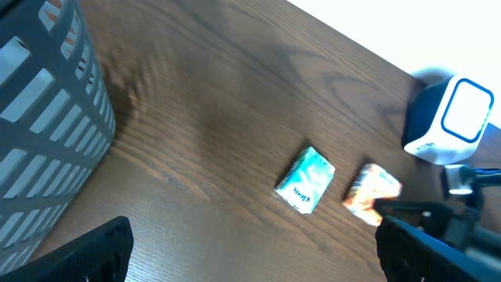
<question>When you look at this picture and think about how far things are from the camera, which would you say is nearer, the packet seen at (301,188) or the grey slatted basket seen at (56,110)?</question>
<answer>It looks like the grey slatted basket is nearer.</answer>
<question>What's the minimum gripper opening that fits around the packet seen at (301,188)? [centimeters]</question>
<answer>Just about 5.2 centimeters.</answer>
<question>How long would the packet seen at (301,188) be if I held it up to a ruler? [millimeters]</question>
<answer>I'd guess 76 millimeters.</answer>
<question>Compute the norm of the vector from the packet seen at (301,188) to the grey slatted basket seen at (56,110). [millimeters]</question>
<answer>Around 265 millimeters.</answer>
